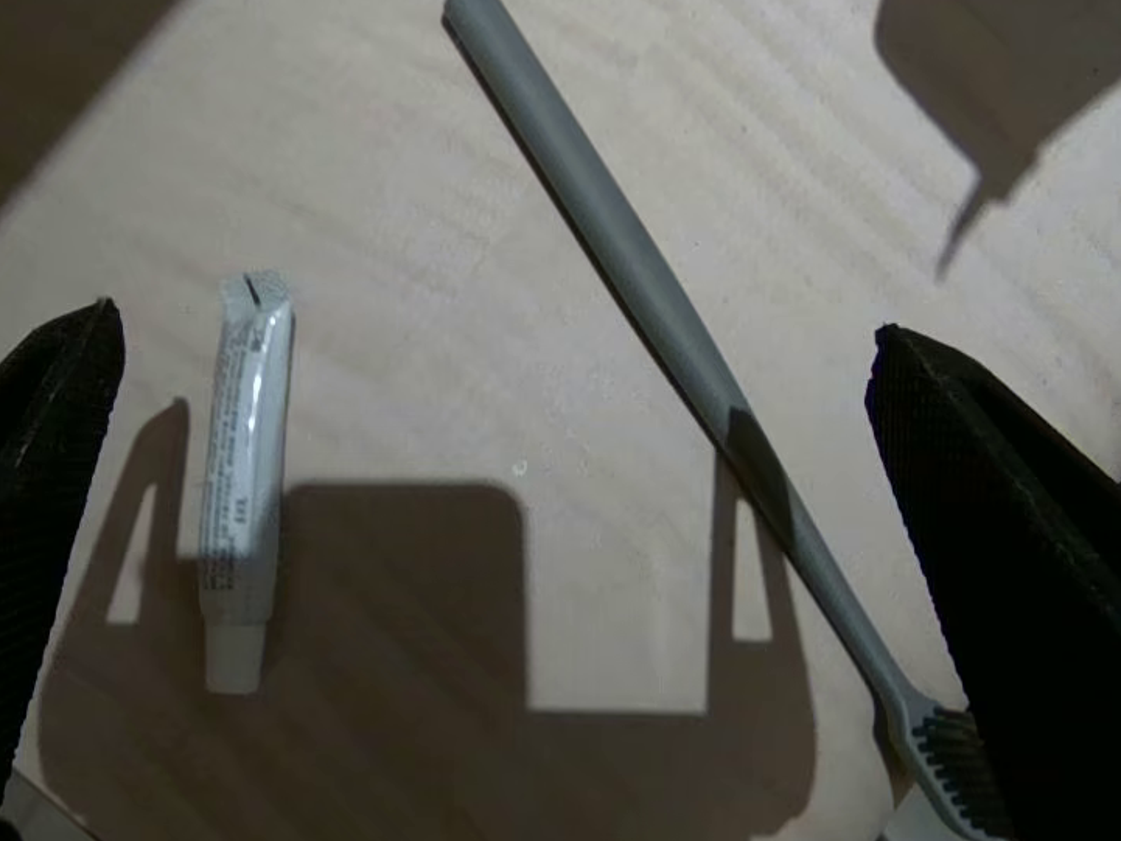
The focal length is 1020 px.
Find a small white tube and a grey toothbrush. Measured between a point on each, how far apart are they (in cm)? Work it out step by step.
Small white tube: at (252, 359), depth ≈ 18.7 cm
Grey toothbrush: at (936, 740), depth ≈ 17.3 cm
Offset in the image plane ≈ 13.7 cm
Depth offset = 18.7 − 17.3 = 1.4 cm
Distance = √(offset in the image plane² + depth offset²) = √(13.7² + 1.4²) = 13.8 cm
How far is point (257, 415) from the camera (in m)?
0.19
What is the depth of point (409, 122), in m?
0.20
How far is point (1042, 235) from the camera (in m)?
0.19
